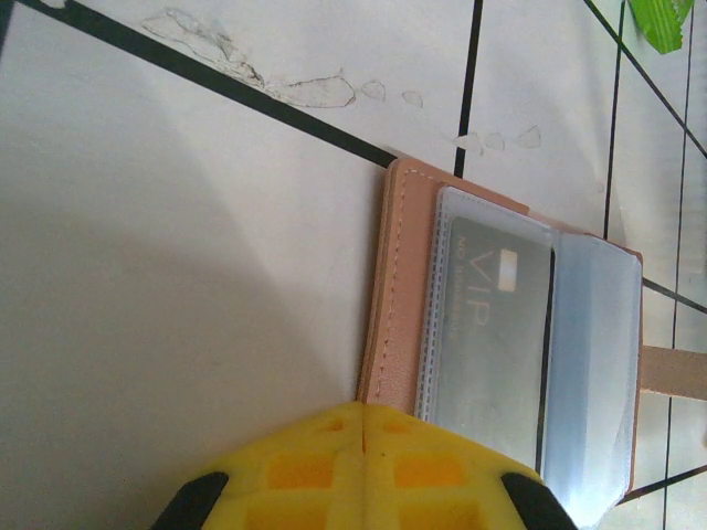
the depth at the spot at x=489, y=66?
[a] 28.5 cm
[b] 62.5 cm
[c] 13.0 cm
c
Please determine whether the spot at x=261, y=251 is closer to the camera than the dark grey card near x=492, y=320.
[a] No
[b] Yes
b
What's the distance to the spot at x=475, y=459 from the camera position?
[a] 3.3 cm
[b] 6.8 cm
b
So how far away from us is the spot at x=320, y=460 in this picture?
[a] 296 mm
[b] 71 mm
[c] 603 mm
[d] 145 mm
b
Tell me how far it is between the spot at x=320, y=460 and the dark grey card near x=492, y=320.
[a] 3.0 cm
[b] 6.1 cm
b
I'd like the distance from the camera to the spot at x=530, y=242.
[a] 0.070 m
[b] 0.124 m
b
